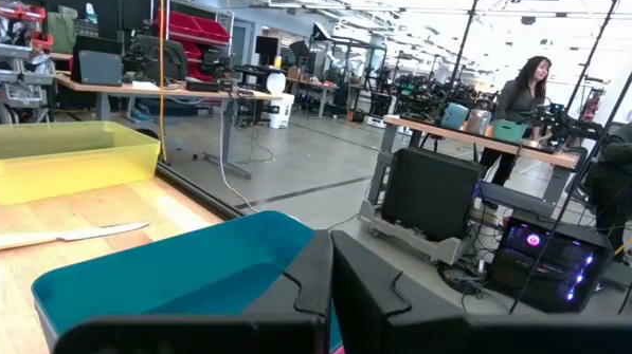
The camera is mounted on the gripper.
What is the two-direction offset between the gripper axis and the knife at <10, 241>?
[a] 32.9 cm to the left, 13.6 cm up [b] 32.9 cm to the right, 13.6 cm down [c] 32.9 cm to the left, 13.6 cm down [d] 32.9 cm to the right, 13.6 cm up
[c]
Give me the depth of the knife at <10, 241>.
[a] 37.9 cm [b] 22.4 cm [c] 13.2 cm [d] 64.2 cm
[a]
